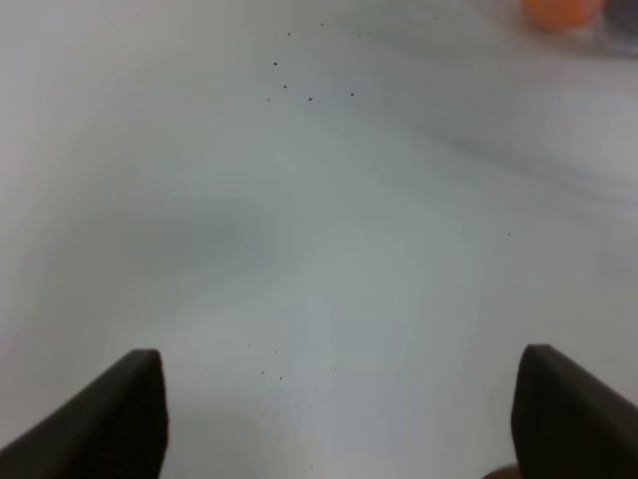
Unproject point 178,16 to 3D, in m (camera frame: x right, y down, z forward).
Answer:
(-0.109, -0.170, 0.457)

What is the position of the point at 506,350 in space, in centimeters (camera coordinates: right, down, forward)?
(10.6, 6.3, 35.4)

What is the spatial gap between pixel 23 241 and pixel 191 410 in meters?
0.154

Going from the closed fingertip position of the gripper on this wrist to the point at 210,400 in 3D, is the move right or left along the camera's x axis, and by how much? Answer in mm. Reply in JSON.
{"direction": "left", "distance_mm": 66}

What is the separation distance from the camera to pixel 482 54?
459mm

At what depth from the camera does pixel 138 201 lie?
0.394 meters

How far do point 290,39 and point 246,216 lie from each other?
5.88 inches

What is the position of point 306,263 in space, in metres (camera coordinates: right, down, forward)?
(-0.011, 0.013, 0.379)

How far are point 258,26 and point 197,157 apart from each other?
0.121m

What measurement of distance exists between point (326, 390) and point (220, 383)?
59 millimetres

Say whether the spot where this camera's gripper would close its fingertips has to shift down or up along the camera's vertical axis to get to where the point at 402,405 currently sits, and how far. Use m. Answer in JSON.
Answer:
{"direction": "down", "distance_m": 0.060}

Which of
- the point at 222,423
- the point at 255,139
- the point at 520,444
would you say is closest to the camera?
the point at 520,444

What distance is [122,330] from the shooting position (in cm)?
35.1

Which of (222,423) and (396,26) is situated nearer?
(222,423)

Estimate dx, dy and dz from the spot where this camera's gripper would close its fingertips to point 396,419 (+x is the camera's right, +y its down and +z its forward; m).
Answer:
(0.036, 0.066, 0.208)

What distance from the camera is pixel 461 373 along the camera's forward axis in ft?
1.134

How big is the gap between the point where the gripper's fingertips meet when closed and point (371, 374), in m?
0.225

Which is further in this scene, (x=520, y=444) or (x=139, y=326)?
(x=139, y=326)

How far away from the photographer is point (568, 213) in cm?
40.7

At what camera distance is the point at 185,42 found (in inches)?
17.61

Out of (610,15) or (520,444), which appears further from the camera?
(610,15)

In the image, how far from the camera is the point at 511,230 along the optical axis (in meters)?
0.398

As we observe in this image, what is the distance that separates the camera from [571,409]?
0.326 ft

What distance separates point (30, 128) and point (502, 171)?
1.059 feet

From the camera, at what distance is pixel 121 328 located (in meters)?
0.352

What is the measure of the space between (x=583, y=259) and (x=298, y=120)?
21.1 centimetres

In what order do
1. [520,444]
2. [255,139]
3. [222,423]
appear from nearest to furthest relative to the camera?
[520,444] → [222,423] → [255,139]
